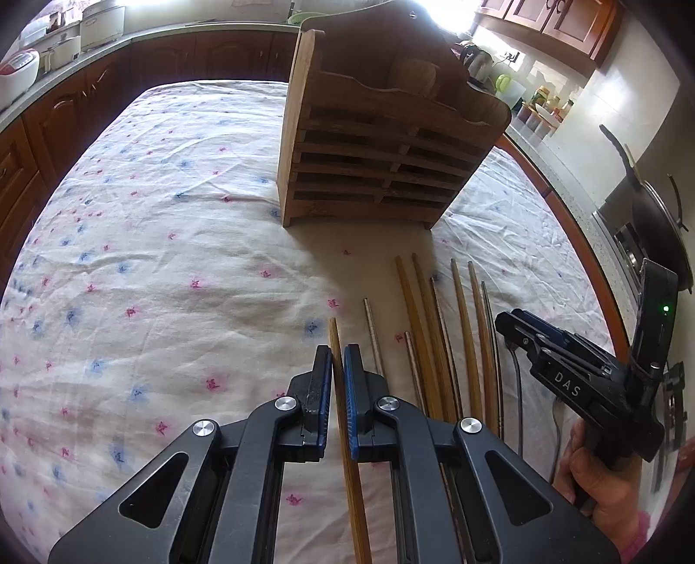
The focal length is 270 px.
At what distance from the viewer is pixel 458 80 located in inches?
6.01

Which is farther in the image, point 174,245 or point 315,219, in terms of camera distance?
point 315,219

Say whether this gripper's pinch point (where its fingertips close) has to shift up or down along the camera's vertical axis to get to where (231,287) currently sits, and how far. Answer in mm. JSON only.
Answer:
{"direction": "up", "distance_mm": 33}

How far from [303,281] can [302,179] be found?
0.216ft

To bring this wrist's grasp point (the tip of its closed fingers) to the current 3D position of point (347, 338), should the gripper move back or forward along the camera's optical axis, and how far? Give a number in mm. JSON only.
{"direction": "forward", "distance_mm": 29}

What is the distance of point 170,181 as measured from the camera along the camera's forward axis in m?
0.187

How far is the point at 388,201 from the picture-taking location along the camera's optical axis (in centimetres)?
19.7

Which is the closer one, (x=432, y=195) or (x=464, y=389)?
(x=464, y=389)

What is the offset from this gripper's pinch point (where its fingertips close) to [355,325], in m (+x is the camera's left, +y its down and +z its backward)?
(-0.013, -0.009, -0.034)

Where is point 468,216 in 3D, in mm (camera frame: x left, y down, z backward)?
(-152, -78, -270)

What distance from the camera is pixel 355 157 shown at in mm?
155

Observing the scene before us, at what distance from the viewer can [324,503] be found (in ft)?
0.346

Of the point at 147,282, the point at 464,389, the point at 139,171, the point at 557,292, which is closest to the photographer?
the point at 147,282

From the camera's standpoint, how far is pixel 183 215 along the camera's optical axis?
0.566 ft

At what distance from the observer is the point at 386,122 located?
13.3 cm

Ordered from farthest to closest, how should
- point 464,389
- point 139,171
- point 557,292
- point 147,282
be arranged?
point 557,292 → point 139,171 → point 464,389 → point 147,282

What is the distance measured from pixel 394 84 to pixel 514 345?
0.739ft

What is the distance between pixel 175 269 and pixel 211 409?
9.0 centimetres

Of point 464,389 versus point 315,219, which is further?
point 315,219

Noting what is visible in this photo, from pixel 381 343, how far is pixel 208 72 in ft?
4.422

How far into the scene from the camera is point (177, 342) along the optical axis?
0.424 feet

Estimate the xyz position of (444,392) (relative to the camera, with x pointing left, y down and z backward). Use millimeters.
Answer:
(-72, 71, -156)

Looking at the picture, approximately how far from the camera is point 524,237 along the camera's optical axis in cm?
29.0

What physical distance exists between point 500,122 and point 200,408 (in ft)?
0.859

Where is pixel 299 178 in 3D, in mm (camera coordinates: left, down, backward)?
(22, -67, -160)

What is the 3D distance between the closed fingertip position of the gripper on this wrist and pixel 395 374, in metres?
0.049

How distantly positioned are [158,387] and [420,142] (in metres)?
0.213
